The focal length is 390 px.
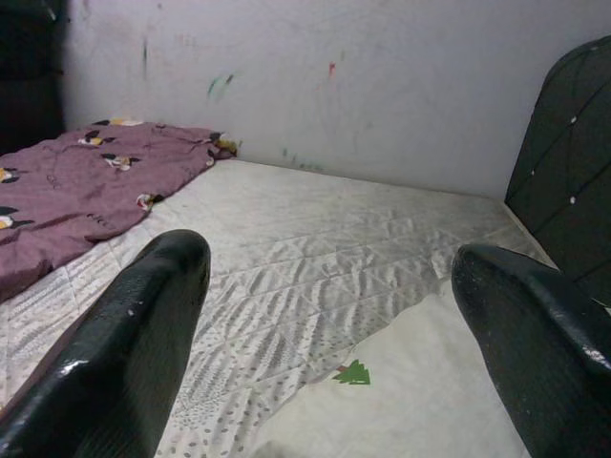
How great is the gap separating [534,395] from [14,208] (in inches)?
46.89

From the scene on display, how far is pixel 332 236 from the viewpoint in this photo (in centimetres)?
105.6

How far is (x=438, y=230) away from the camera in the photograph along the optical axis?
1171 millimetres

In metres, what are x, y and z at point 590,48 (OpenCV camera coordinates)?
(0.807, -0.521, 1.131)

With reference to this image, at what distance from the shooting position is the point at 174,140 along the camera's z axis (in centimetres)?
150.5

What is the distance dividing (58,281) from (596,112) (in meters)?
1.281

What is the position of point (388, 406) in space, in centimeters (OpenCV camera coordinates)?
(7.8, 18.1, 39.4)

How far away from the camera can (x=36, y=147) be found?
1357 millimetres

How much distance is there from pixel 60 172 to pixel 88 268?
0.556m

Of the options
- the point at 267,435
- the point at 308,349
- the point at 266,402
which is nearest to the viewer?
the point at 267,435

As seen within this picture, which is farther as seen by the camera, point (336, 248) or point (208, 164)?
point (208, 164)

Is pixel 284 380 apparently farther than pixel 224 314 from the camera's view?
No

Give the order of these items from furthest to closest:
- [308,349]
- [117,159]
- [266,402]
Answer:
1. [117,159]
2. [308,349]
3. [266,402]

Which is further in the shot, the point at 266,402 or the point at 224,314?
the point at 224,314

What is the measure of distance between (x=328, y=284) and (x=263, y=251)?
0.633 ft

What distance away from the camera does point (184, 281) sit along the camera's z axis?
8.2cm

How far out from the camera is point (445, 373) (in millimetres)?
421

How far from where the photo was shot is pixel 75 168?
123.1 cm

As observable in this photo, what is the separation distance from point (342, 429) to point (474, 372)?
15.6 cm

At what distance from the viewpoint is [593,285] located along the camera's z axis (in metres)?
0.868

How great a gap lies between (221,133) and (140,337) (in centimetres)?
158.5

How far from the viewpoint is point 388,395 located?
0.407m

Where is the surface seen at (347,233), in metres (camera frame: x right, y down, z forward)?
(0.100, 0.014, 1.085)
